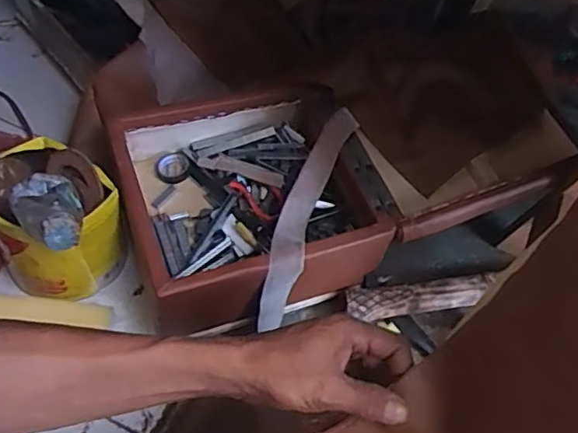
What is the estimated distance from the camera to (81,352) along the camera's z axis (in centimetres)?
40.3

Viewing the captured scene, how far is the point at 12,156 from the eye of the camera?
69.7cm

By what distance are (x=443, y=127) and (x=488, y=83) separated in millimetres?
83

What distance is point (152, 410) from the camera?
2.249 feet

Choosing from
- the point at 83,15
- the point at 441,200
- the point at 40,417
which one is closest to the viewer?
the point at 40,417

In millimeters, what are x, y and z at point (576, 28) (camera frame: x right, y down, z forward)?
(492, -323, 1013)

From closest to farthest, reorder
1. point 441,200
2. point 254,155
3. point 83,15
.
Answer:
1. point 441,200
2. point 254,155
3. point 83,15

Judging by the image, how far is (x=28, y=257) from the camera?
67.1 centimetres

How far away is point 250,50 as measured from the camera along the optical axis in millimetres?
894

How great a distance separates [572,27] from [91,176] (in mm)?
833

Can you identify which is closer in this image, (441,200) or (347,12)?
(441,200)

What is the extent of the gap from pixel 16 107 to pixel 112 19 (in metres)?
0.20

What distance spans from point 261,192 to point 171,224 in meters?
0.13

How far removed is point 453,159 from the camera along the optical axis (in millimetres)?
782

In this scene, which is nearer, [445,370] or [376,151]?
[445,370]

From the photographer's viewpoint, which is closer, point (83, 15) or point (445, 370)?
point (445, 370)

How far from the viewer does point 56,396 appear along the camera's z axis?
40.2 centimetres

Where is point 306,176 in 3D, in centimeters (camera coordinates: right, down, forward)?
(2.2, -5.2, 77.3)

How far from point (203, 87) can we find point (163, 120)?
0.14 meters

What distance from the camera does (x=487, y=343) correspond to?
36.7 centimetres

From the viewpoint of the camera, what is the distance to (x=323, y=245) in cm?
68.7

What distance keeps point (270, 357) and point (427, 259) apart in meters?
0.48

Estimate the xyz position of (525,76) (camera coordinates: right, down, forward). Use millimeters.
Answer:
(312, -185, 780)
